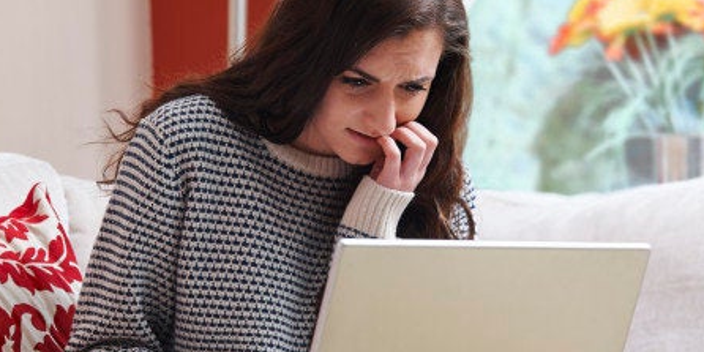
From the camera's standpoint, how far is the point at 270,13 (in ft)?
8.40

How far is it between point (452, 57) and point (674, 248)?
2.39ft

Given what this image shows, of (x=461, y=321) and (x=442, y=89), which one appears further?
(x=442, y=89)

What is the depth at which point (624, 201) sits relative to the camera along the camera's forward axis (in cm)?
334

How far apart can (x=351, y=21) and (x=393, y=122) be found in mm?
131

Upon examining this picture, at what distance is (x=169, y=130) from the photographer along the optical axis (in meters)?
2.40

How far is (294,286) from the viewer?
2497 mm

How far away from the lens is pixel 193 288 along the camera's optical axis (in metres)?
2.38

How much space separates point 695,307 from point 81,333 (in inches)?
43.6

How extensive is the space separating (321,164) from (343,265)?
81cm

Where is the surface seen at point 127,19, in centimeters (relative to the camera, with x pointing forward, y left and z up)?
(478, 48, 34)

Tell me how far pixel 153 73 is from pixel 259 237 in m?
2.59

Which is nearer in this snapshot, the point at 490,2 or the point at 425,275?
the point at 425,275

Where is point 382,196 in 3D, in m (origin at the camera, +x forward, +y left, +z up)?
(2.49, -0.03, -0.02)

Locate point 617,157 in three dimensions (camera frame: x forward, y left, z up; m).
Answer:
(5.57, -0.67, 0.05)

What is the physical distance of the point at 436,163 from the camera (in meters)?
2.65

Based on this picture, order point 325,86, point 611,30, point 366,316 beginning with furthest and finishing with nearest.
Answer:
point 611,30
point 325,86
point 366,316

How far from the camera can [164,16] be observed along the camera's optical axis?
16.4 feet

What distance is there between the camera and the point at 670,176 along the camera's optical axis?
4742 mm

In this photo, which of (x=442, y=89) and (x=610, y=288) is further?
(x=442, y=89)

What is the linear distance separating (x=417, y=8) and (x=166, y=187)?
33 cm

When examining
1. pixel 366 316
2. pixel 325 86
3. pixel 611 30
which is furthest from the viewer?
pixel 611 30

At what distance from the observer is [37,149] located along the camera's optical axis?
4058 mm
